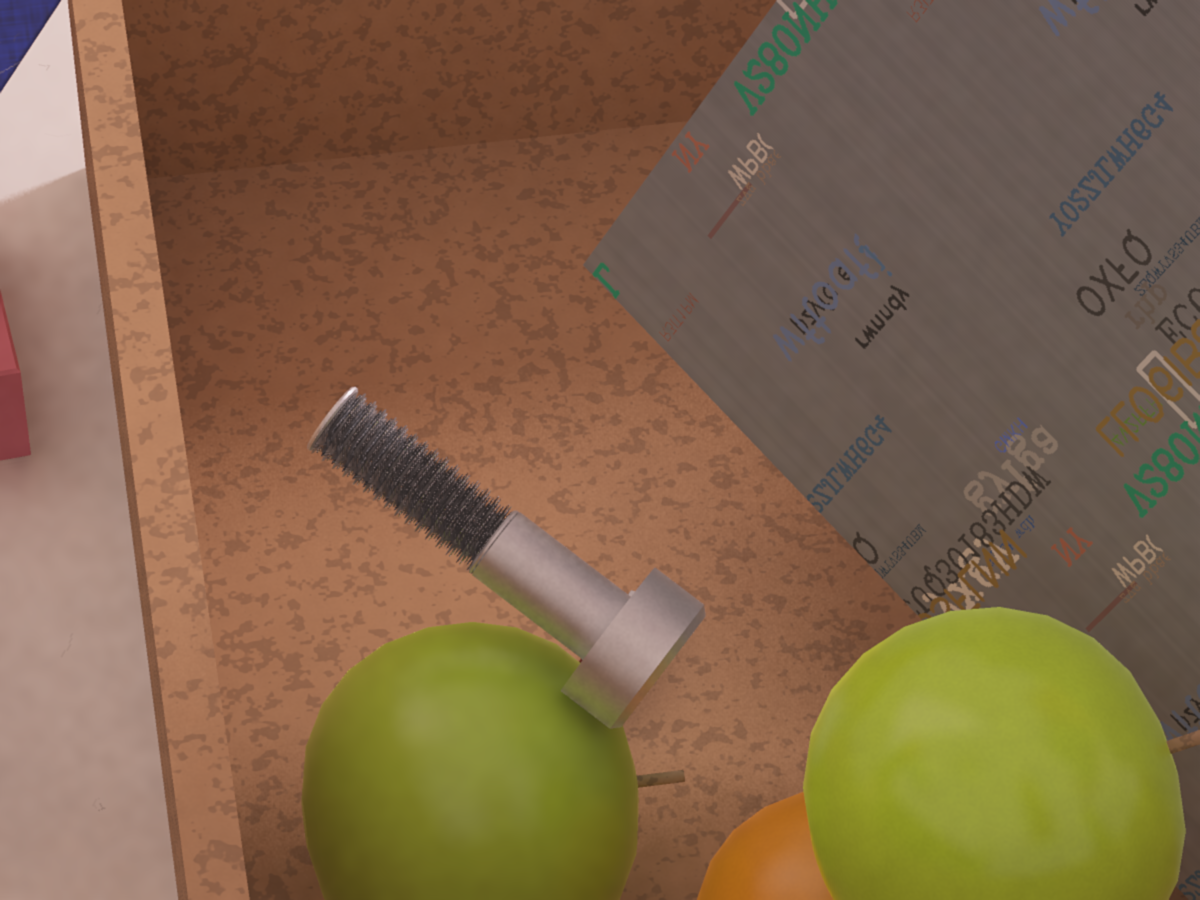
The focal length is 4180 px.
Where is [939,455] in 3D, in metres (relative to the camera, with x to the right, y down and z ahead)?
(0.068, 0.001, 0.836)

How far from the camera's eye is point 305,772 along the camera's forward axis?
83.3cm

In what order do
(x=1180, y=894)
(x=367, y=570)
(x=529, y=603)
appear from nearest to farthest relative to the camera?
(x=529, y=603) < (x=1180, y=894) < (x=367, y=570)

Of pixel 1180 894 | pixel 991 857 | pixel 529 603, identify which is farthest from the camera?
pixel 1180 894

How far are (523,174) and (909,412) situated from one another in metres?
0.22

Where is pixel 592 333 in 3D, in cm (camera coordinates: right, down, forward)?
(-0.2, -2.8, 99.4)

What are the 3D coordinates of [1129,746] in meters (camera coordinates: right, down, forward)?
(0.094, 0.052, 0.740)

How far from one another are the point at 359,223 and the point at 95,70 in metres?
0.15

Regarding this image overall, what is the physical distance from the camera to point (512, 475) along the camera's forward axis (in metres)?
0.96

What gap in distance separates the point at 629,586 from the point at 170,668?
0.20 metres

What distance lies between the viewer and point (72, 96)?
1.06m

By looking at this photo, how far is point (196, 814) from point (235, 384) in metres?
0.26

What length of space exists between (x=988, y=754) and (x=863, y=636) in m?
0.19

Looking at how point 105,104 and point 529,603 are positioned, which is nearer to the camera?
point 529,603

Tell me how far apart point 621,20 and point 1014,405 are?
241 millimetres

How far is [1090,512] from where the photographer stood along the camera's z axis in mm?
818

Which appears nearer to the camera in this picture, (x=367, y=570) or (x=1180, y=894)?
(x=1180, y=894)

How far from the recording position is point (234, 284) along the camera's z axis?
1006 mm

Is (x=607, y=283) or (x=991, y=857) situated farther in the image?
(x=607, y=283)

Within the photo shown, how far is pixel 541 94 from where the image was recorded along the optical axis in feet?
3.40

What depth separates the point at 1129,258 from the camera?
30.79 inches

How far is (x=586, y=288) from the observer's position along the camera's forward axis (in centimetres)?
100.5

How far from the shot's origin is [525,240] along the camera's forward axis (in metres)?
1.02
